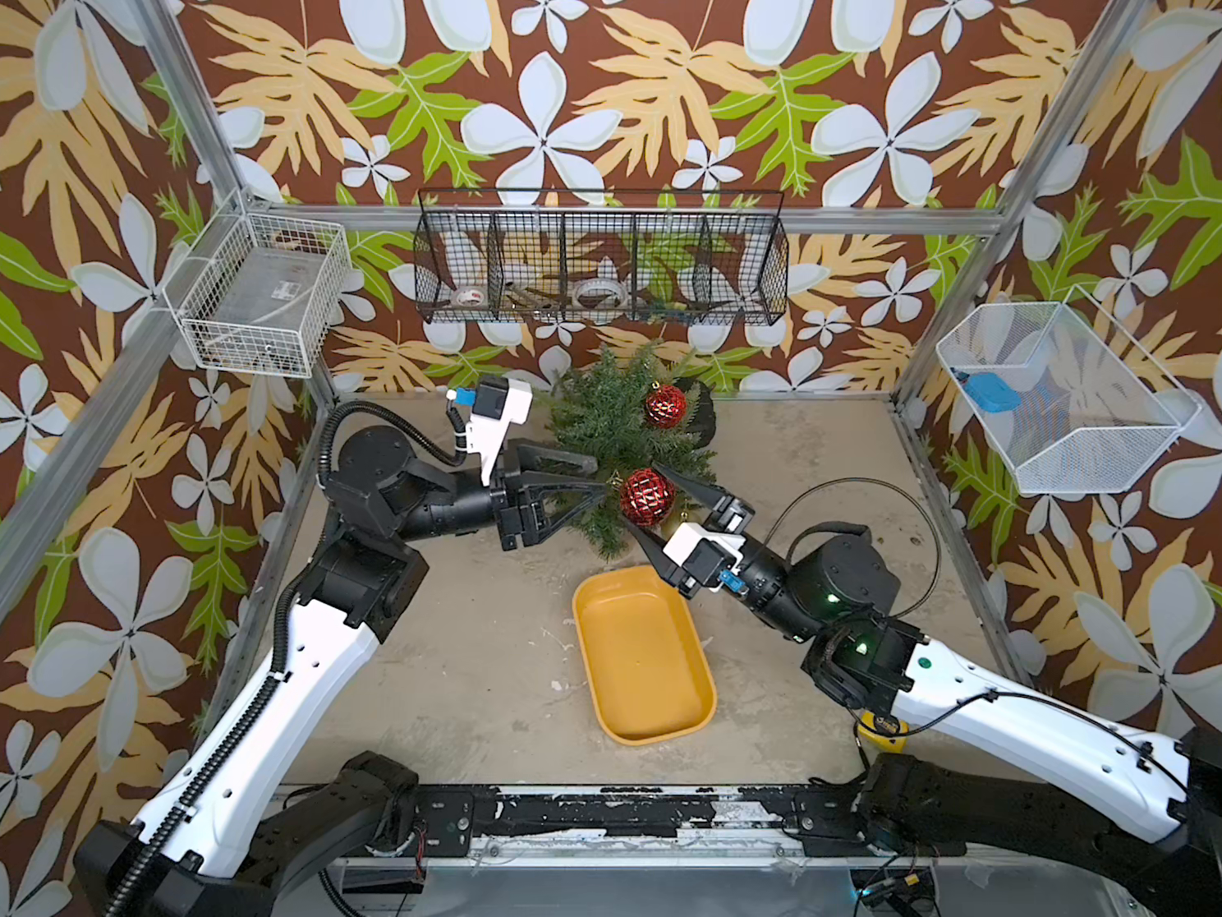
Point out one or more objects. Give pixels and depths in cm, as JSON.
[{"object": "red faceted ball ornament", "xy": [665, 407], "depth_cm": 72.5}, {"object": "yellow plastic tray", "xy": [626, 620], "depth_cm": 91.6}, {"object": "white tape roll", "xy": [594, 290], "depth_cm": 100.7}, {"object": "black tree pot", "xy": [704, 418], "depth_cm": 111.5}]
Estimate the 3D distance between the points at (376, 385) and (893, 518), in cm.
103.2
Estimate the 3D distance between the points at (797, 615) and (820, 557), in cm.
8.0
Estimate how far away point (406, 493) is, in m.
0.484
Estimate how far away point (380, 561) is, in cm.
50.7
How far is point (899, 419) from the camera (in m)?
1.239
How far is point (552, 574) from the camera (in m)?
0.978
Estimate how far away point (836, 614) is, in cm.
48.8
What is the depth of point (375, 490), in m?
0.458
